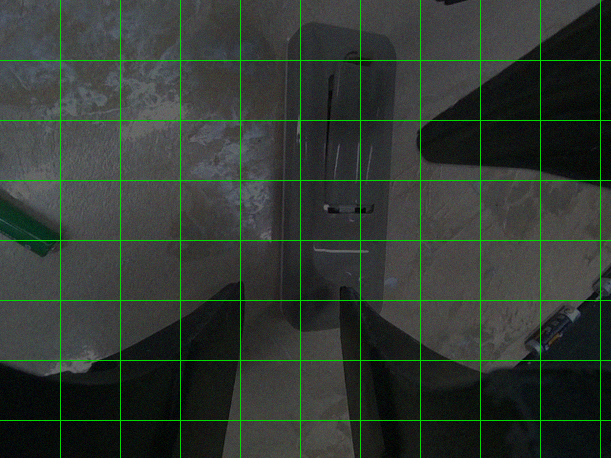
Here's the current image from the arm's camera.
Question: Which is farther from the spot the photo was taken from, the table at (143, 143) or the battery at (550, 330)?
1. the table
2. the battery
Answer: 2. the battery

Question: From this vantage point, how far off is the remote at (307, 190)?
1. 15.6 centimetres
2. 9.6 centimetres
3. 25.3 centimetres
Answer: 1. 15.6 centimetres

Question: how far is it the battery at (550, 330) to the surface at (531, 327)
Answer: 1.2 centimetres

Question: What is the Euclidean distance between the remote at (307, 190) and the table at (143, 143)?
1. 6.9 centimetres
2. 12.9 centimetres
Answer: 1. 6.9 centimetres

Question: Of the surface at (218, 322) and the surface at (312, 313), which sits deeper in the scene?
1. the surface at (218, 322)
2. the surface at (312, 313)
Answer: 2. the surface at (312, 313)

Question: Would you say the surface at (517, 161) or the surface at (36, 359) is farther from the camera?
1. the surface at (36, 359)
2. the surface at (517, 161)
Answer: 1. the surface at (36, 359)

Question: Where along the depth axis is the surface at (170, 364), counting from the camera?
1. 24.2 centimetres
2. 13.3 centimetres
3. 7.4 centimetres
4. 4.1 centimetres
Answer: 3. 7.4 centimetres

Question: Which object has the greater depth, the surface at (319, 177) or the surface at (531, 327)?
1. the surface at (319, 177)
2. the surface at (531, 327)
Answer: 2. the surface at (531, 327)

